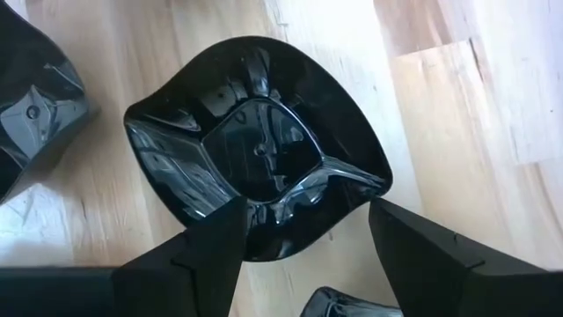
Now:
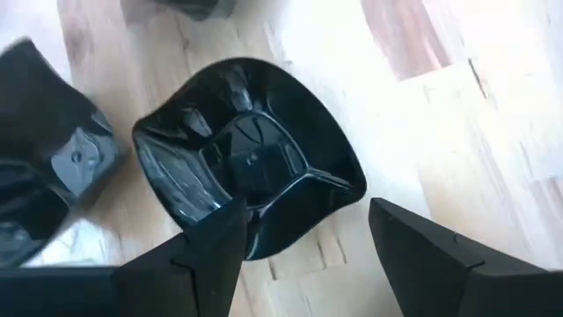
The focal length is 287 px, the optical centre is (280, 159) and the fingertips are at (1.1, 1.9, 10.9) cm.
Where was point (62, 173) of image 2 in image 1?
[14, 130]
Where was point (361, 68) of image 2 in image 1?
[361, 37]
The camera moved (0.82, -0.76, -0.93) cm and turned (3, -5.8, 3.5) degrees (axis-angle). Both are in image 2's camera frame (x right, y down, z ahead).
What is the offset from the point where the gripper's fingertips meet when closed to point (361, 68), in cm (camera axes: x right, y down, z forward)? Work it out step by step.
Match in image 1: (361, 37)
Lens distortion: small
With the camera's turn undone = (361, 37) rotated by (-3, 5.8, -3.5) degrees = (384, 45)
Shift in x = 384 − 361 = 23 px
Pixels from centre = 384 − 280 = 104 px
Depth = (focal length × move right − pixels from centre × move ahead) ÷ shift = (287 × 0.82 − 104 × (-0.93)) ÷ 23 = (235.34 − (-96.72)) ÷ 23 = 332.06 ÷ 23 = 14.4 cm
Right of the camera = (x − centre x) × depth ÷ focal length = (361 − 280) × 14.4 ÷ 287 = 4.1 cm
Down from the camera = (y − centre y) × depth ÷ focal length = (68 − 159) × 14.4 ÷ 287 = -4.6 cm
Offset = (right, down, depth) − fingertips = (4.1, -4.6, 14.4) − (1.1, 1.9, 10.9) = (3.0, -6.5, 3.5) cm
Would the fingertips close on that exact spot? no
